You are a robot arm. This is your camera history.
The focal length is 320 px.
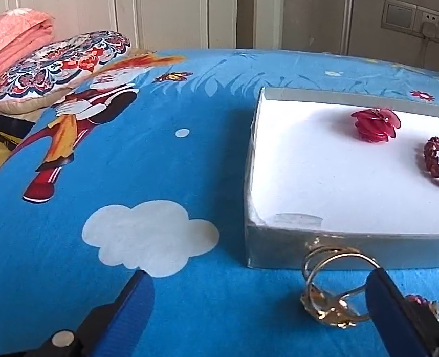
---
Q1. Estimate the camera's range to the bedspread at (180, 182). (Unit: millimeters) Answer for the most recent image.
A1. 221 millimetres

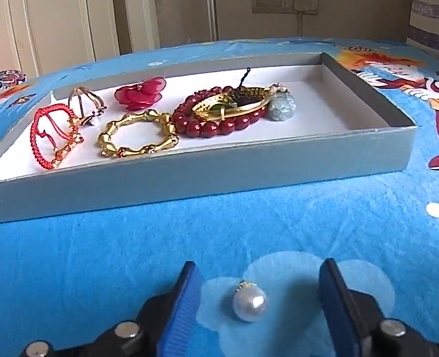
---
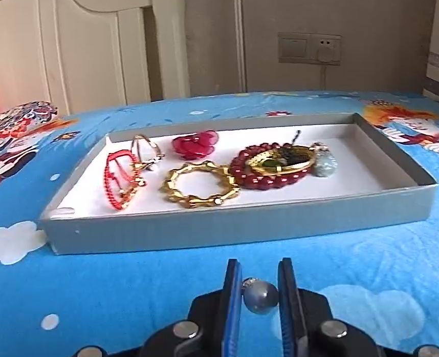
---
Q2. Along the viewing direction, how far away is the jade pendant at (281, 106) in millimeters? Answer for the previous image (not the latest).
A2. 229 millimetres

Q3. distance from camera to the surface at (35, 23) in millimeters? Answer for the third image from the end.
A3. 872 millimetres

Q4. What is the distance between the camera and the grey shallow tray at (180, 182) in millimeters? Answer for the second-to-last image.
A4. 167 millimetres

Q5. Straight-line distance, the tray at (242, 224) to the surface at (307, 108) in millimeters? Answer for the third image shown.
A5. 328 millimetres

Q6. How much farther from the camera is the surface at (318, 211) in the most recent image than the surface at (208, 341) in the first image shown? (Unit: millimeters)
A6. 62 millimetres

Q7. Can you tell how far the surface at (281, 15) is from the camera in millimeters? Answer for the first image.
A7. 739 millimetres

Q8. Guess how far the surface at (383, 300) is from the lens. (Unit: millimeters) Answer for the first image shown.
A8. 87 millimetres

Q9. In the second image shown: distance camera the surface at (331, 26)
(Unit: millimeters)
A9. 738 millimetres

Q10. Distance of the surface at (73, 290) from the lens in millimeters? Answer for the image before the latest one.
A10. 131 millimetres

